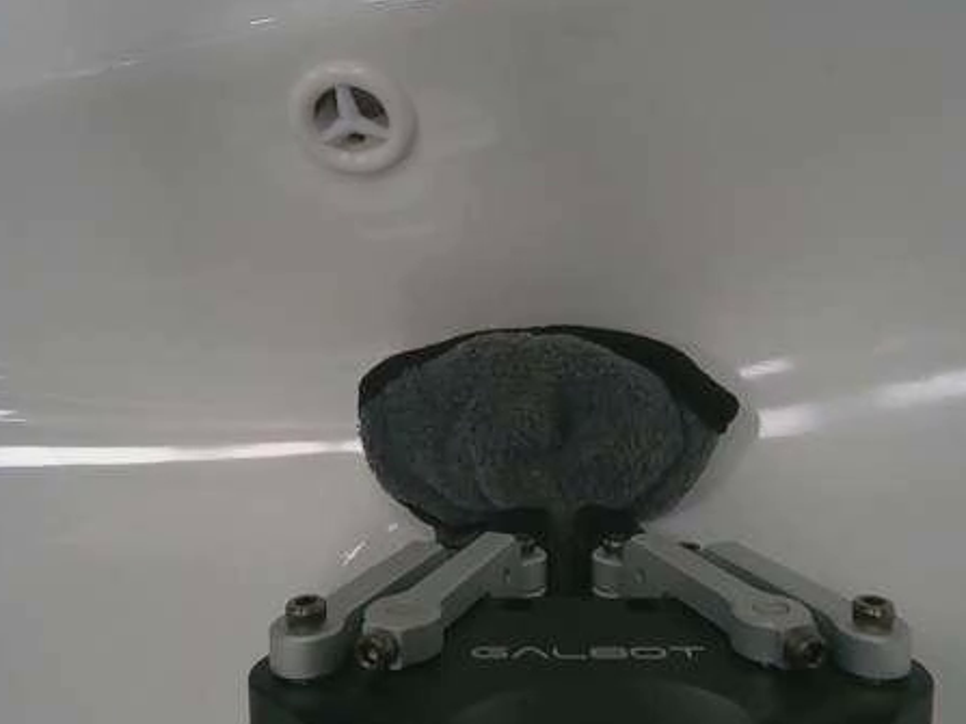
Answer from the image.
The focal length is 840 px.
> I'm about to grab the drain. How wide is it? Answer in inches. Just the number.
1
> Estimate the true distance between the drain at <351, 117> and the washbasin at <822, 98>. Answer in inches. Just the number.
4
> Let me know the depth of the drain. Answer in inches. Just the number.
7
